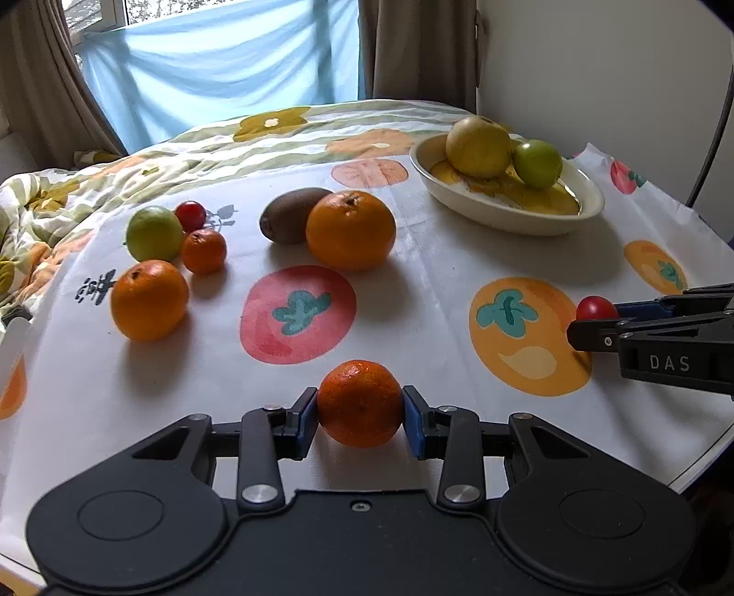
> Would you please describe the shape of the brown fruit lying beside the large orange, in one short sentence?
It is an elongated oval.
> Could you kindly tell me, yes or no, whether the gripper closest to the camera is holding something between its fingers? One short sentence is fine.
Yes, it is holding a small round orange fruit.
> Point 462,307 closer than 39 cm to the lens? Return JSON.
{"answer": true}
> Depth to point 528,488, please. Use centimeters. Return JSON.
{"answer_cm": 6}
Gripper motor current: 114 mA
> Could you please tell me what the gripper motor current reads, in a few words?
It reads 114 mA.
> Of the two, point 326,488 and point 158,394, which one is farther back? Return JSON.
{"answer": "point 158,394"}
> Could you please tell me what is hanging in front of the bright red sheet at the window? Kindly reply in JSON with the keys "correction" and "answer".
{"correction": "The sheet at the window is light blue, not bright red.", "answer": "Brown curtains hang at its sides."}
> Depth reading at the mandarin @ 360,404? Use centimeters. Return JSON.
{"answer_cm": 13}
